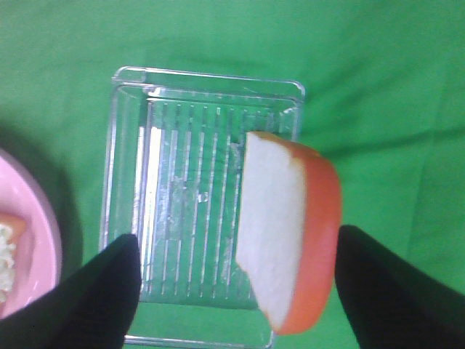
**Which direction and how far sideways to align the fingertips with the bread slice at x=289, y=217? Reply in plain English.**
Roughly 0.030 m to the right for the bread slice at x=289, y=217.

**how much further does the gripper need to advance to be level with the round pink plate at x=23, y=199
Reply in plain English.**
Estimated 0.172 m.

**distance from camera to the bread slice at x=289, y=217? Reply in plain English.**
Its depth is about 0.184 m.

